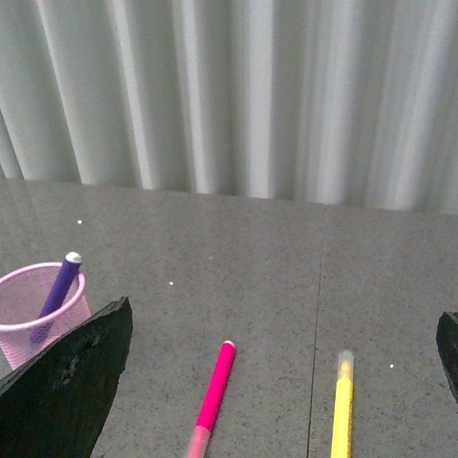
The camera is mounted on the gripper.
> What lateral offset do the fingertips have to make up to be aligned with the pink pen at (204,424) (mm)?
About 50 mm to the left.
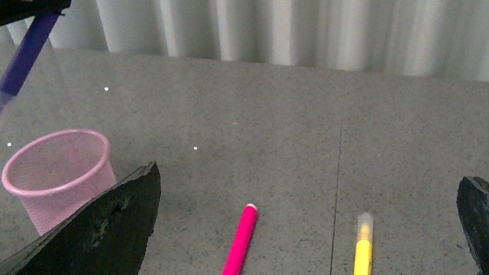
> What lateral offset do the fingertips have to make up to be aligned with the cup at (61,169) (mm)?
About 233 mm to the left.
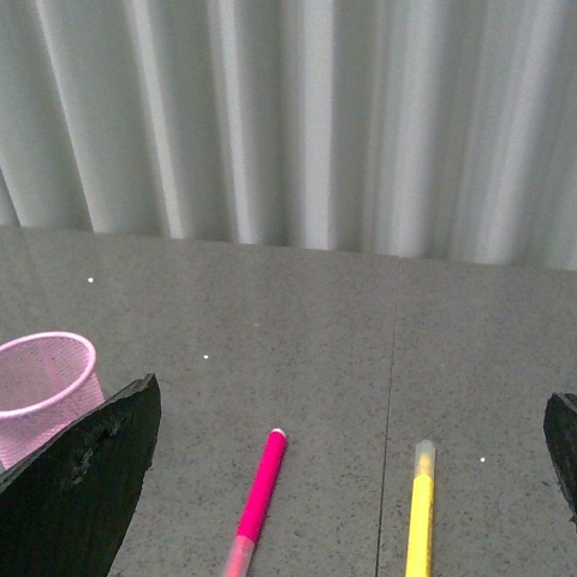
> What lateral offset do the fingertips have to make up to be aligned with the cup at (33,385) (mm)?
About 233 mm to the left.
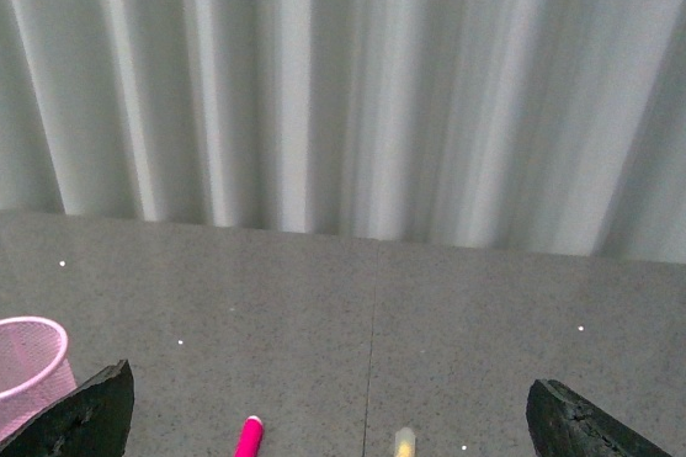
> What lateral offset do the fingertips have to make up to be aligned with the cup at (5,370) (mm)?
About 232 mm to the left.
